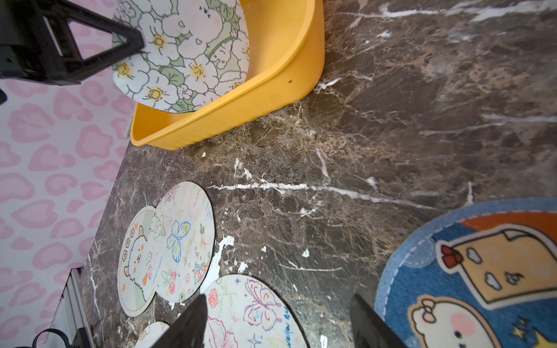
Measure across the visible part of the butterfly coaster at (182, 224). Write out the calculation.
Physical span ≈ 17.1 cm
Edges: (177, 184), (188, 297)
Span in the image = √((188 − 177)² + (297 − 184)²) = 114 px
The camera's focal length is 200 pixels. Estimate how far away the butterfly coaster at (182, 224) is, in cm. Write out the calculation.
Depth = focal length × physical span / span in the image = 200 × 17.1 / 114 = 30.0 cm
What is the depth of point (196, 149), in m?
0.347
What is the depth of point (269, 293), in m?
0.206
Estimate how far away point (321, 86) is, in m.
0.229
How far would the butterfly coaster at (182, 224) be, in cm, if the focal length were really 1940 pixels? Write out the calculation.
Depth = focal length × physical span / span in the image = 1940 × 17.1 / 114 = 291.0 cm
